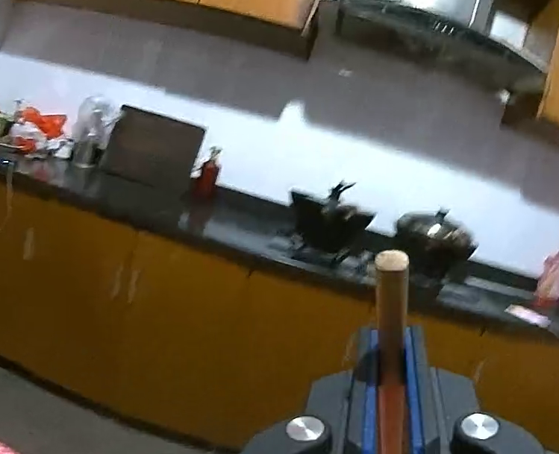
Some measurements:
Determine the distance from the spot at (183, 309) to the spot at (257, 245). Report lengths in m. 0.306 metres.
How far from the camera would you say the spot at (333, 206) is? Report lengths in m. 1.473 metres.
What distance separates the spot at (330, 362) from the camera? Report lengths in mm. 1372 millimetres.
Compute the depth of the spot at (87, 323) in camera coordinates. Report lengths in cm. 142.3 centimetres.
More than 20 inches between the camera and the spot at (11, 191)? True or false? True.
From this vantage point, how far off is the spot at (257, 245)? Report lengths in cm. 142.8 centimetres.
